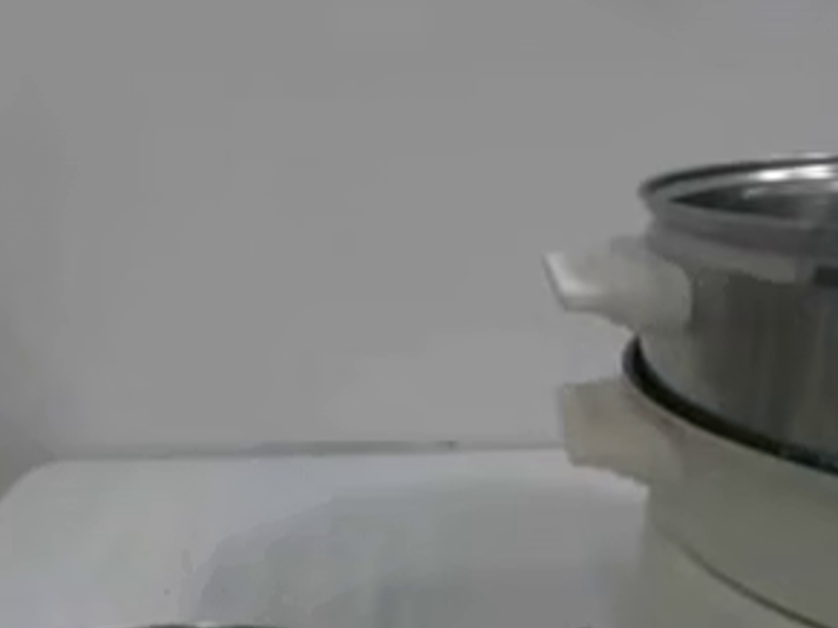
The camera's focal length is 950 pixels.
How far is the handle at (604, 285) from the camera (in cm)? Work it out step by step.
Actual size ≈ 4.9 cm
Edge pixels: (551, 285), (689, 285)
Size in the image = 689 - 551 = 138 px
Depth = focal length × actual size / size in the image = 950 × 4.9 / 138 = 33.7 cm
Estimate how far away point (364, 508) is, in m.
0.63
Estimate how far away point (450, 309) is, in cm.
69.0
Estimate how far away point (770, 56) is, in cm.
61.6
